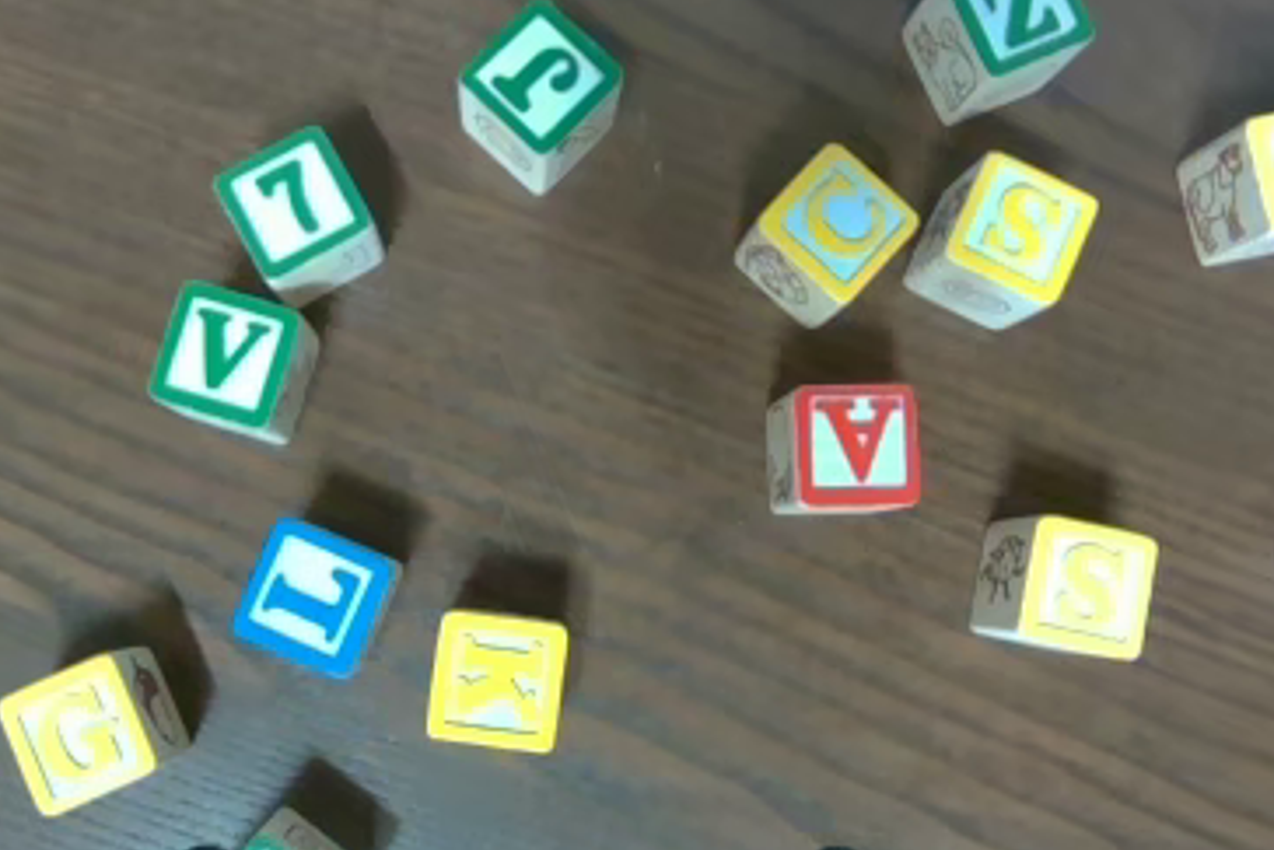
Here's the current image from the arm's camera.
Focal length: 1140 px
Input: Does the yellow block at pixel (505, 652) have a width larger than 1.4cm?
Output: yes
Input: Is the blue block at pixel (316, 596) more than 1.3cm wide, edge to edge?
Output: yes
